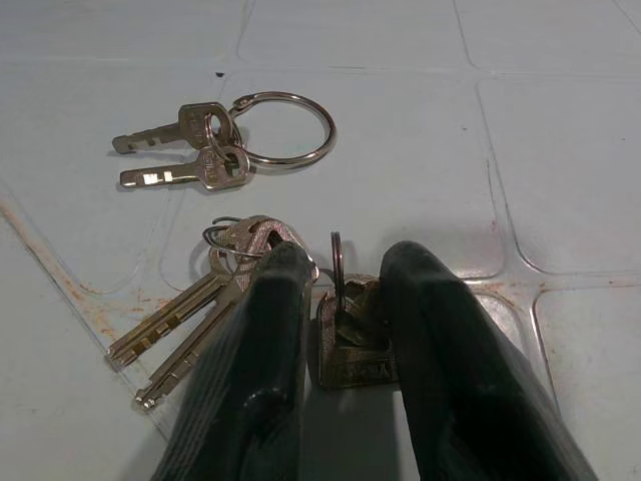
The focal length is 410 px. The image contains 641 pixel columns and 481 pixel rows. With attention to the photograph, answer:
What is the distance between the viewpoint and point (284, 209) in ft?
0.431

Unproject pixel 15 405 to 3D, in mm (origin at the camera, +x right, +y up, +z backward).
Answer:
(-73, -41, -97)

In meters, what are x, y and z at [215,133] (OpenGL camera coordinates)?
(-0.036, 0.035, -0.139)

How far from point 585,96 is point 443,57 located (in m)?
0.063

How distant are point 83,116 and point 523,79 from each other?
183mm

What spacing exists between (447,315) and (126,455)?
7.9 centimetres

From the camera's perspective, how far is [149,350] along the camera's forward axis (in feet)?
0.347

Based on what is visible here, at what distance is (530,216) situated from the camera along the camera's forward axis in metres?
0.132

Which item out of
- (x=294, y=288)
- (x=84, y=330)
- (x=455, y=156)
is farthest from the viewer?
(x=455, y=156)

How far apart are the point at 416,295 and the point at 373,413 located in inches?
1.37

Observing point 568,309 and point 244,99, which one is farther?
point 244,99

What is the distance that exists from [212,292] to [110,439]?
0.041 metres

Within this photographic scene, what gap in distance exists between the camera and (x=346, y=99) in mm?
162

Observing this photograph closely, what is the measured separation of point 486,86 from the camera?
17.0cm

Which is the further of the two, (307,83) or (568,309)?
(307,83)

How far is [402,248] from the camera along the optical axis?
0.356 ft

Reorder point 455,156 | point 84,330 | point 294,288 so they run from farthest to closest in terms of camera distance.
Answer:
point 455,156
point 84,330
point 294,288

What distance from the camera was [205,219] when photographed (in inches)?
5.10

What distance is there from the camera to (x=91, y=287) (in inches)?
4.54

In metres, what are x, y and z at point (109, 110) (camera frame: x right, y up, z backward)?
(-0.081, 0.048, -0.156)

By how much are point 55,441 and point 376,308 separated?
0.267 feet

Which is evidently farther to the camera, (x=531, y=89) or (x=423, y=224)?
(x=531, y=89)

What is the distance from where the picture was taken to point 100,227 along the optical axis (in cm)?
12.8
